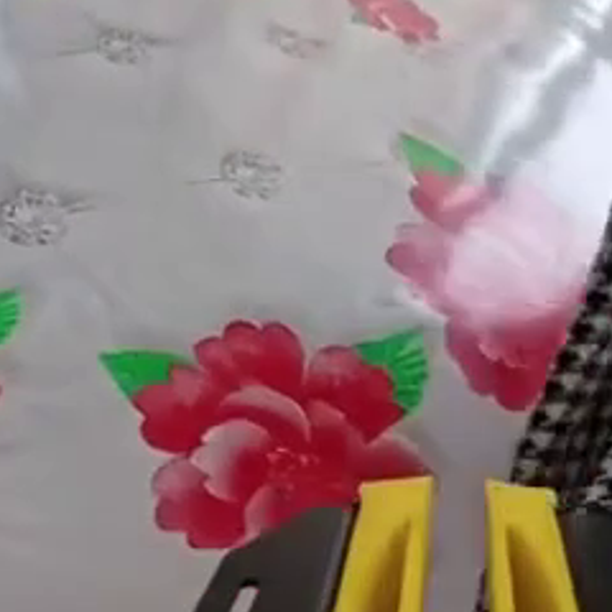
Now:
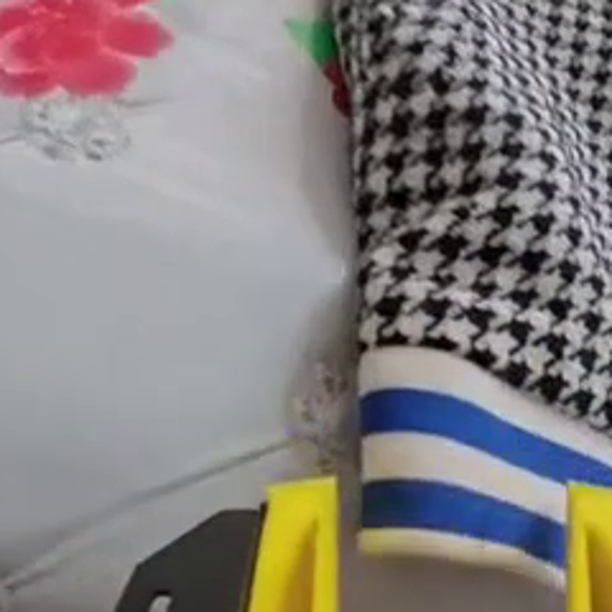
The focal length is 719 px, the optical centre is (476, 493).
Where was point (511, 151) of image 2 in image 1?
moved
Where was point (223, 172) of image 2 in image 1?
[41, 519]
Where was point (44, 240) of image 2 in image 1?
out of view
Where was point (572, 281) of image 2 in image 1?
moved
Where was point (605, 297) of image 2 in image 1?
moved
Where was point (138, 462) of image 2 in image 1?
out of view
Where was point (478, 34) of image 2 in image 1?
moved
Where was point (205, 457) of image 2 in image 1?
out of view
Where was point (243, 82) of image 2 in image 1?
[60, 427]
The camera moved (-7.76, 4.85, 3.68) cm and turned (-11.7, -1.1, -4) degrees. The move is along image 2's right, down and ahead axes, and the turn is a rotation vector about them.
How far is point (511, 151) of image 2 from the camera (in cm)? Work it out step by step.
In image 1: it moved, so can't triangulate
Depth by eye ≈ 21.0 cm
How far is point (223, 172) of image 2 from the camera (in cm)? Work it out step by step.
In image 1: (41, 519)
Lens distortion: too large to triangulate
Depth by eye ≈ 20.1 cm
